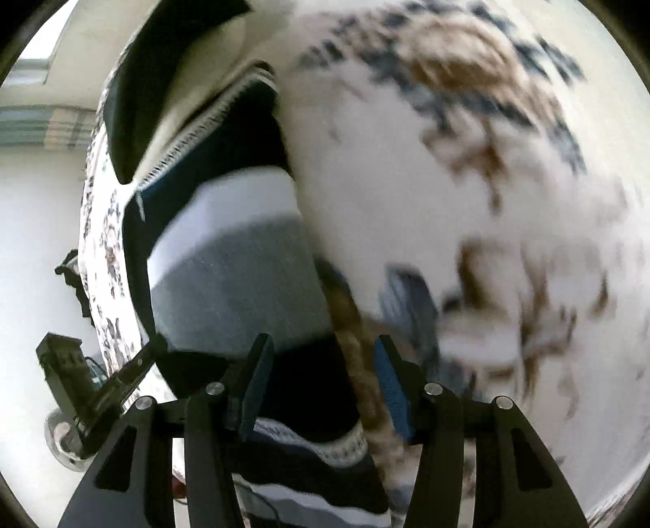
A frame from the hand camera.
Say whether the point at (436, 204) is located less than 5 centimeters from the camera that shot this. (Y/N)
N
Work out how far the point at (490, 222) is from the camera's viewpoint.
Somewhere near 10.4 centimeters.
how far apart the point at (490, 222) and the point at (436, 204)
Looks like 3.0 centimeters.
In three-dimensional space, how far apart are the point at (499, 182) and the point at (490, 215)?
About 1.9 centimeters.
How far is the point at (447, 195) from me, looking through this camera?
Estimated at 11.2 centimeters.
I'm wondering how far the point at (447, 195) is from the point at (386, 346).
About 8.1 centimeters apart.
